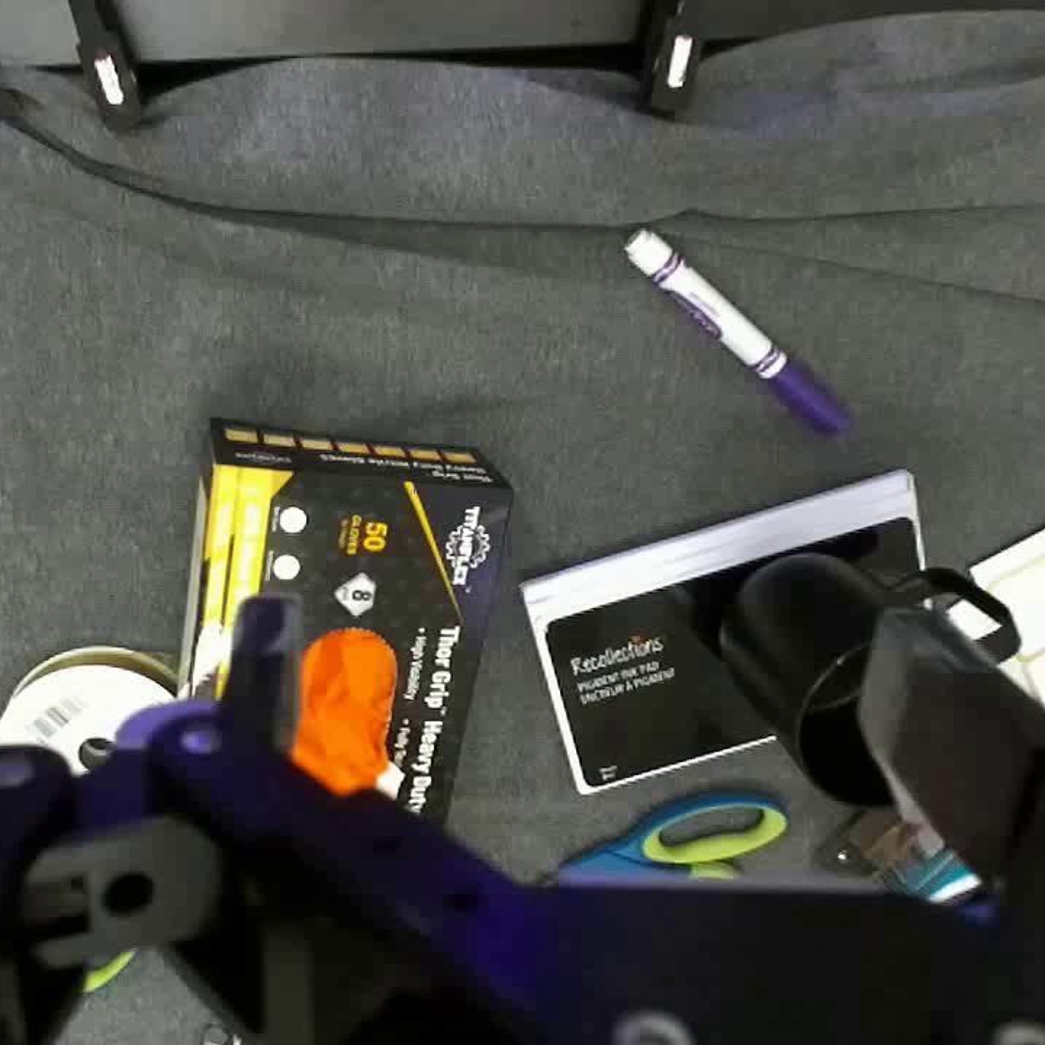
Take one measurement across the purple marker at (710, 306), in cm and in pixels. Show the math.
Physical size ≈ 13.7 cm
Endpoints: (633, 235), (843, 429)
Apparent size = √((843 − 633)² + (429 − 235)²) = 286 px
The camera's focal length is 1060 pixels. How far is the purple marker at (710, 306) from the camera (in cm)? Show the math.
Depth = focal length × physical size / apparent size = 1060 × 13.7 / 286 = 50.8 cm
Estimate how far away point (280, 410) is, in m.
0.506
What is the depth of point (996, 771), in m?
0.129
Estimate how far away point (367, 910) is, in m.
0.084
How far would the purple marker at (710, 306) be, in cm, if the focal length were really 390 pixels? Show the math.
Depth = focal length × physical size / apparent size = 390 × 13.7 / 286 = 18.7 cm
